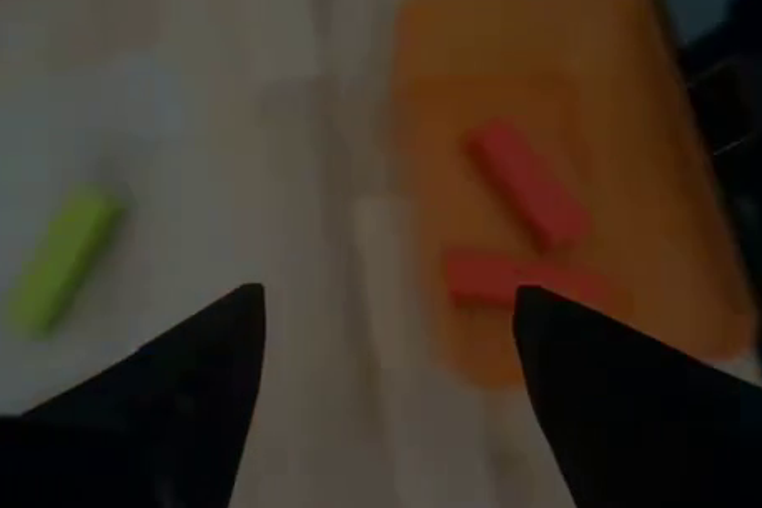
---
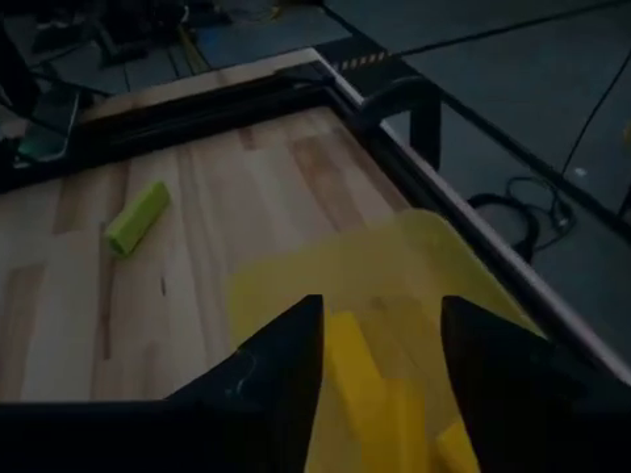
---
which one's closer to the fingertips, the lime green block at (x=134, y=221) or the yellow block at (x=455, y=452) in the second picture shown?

yellow block

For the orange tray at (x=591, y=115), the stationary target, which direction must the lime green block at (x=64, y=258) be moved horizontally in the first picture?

right

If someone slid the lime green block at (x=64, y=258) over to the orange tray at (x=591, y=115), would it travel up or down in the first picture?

up

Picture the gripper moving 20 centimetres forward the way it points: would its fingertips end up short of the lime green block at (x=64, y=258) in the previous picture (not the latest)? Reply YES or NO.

NO

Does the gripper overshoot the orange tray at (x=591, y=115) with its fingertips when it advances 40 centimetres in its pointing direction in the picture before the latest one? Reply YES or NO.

YES

